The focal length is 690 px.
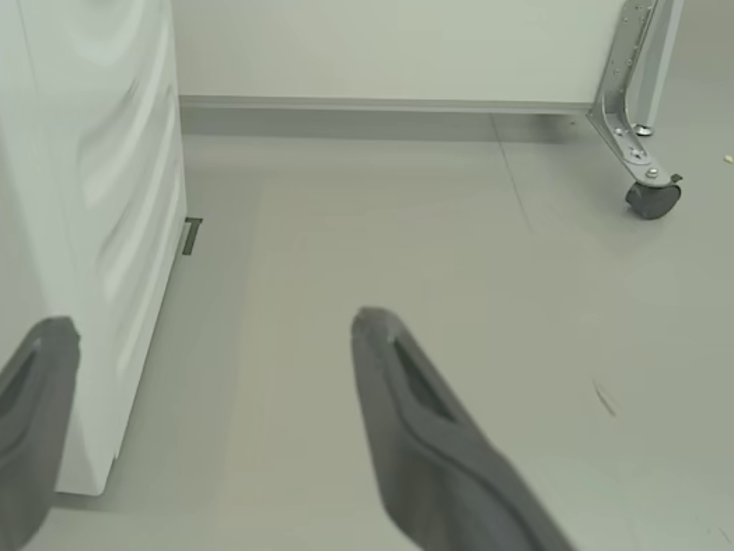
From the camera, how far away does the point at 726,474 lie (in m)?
0.706

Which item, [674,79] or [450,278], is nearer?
[450,278]

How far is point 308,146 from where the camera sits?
1052mm

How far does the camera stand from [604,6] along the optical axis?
3.254 ft

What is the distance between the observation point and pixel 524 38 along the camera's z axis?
100.5 centimetres

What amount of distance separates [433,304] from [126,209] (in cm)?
38.5

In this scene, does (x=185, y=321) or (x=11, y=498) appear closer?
(x=11, y=498)

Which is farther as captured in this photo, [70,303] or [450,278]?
[450,278]

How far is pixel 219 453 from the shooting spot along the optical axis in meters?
0.646

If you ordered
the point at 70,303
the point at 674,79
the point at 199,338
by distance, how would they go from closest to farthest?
the point at 70,303 → the point at 199,338 → the point at 674,79

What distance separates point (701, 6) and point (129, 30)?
1380mm

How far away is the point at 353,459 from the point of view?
0.664 m

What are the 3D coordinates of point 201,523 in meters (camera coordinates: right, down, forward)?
(-0.140, 0.216, 0.595)

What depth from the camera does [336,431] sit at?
2.239 ft

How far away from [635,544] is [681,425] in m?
0.152

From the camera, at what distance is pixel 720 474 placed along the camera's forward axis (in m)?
0.705

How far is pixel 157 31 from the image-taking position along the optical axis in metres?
0.638

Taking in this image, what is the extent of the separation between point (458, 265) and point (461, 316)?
0.086 meters

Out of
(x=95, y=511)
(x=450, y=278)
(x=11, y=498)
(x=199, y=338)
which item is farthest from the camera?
(x=450, y=278)

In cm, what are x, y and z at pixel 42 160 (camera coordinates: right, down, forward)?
(-19.4, -6.9, 39.4)

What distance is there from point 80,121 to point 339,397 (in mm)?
388

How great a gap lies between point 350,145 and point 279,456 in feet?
1.803

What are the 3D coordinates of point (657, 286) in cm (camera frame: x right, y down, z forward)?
(33.3, 1.3, 89.4)
